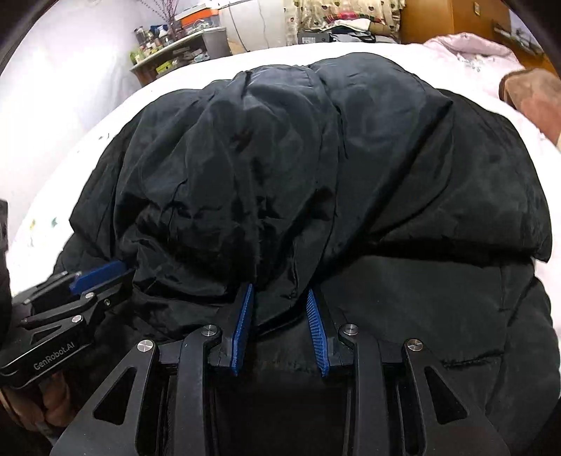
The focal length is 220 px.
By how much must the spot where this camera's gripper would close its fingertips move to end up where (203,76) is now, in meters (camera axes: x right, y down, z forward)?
(-0.205, -0.470, 0.311)

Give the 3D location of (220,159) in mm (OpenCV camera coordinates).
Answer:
(-30, -39, 103)

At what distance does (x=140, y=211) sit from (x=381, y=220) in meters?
0.145

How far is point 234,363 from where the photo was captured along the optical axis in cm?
6.3

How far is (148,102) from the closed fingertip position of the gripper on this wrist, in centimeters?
58.8

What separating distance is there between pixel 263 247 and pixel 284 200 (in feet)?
0.080

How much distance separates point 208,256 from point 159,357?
57 mm

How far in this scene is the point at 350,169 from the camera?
3.96 inches

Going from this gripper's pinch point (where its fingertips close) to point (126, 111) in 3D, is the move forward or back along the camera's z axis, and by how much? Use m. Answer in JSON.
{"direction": "forward", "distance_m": 0.278}

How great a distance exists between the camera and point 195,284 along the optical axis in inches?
4.30

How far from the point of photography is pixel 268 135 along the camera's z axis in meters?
0.102

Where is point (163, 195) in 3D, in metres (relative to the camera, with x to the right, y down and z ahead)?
(-0.067, -0.024, 0.110)

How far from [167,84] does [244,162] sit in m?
0.699

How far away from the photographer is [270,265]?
4.13 inches

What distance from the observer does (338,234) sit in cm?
10.0

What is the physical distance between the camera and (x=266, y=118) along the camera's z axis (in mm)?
101

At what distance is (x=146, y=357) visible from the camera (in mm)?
57

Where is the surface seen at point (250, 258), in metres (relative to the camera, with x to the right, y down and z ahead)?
(-0.014, 0.011, 0.104)

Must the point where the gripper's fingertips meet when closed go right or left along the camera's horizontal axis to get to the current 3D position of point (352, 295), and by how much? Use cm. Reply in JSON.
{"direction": "right", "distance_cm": 3.5}

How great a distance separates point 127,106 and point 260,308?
71.3cm

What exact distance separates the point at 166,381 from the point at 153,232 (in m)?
0.087

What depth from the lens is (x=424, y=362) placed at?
0.173 feet
